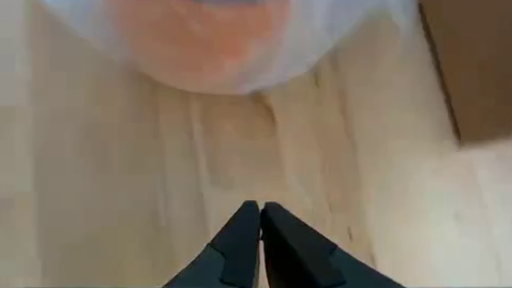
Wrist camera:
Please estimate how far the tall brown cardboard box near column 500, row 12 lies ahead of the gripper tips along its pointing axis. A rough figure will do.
Around 6 inches.
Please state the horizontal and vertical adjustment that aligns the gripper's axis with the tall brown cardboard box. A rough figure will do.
6 inches right, 3 inches up.
